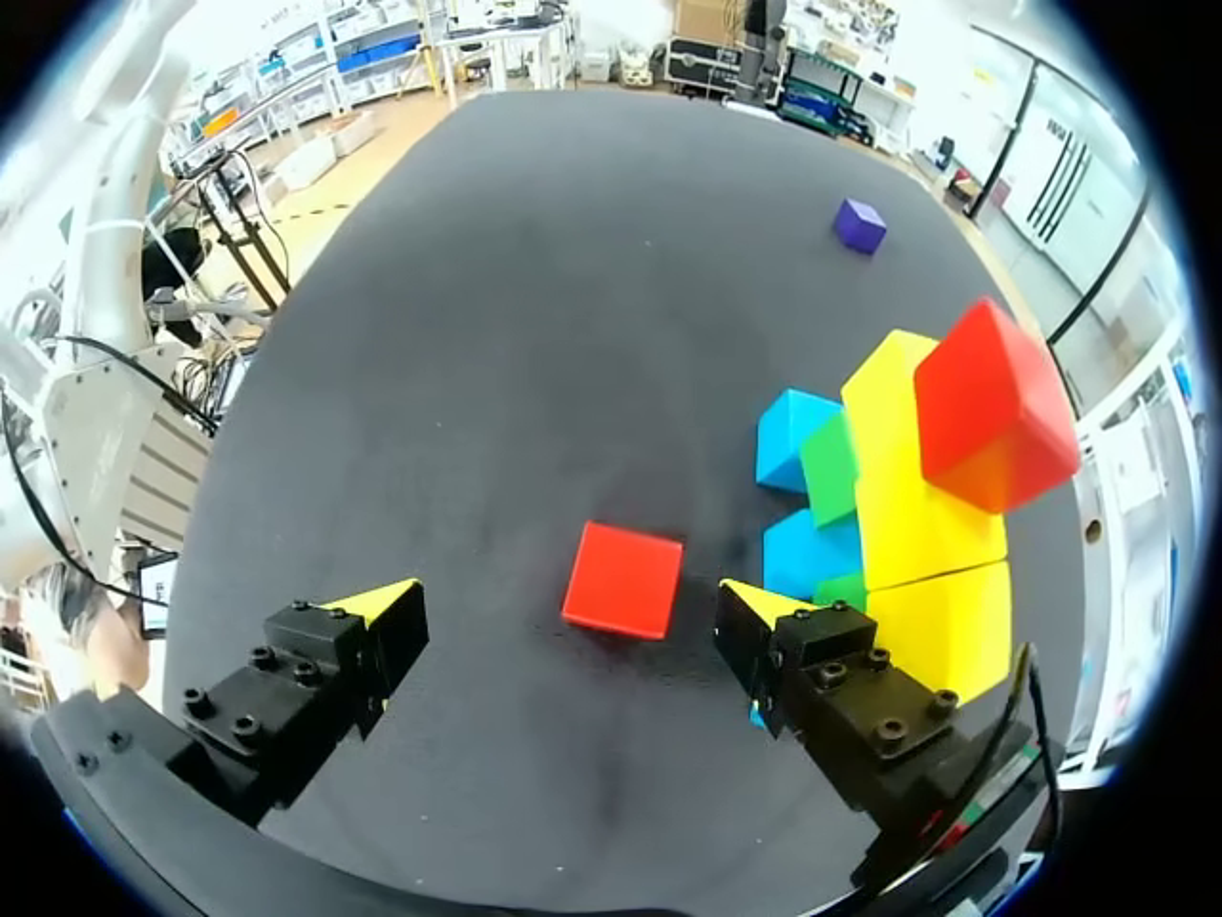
Distance of the purple cube @ (x=860, y=224) from the lens?
8.4 inches or so.
Determine the distance from the red cube @ (x=625, y=572) to the purple cube @ (x=860, y=224).
Around 11.6 inches, point to point.
How wide is the red cube @ (x=625, y=572) where the fingers would close on it?
Best guess: 1.2 inches.
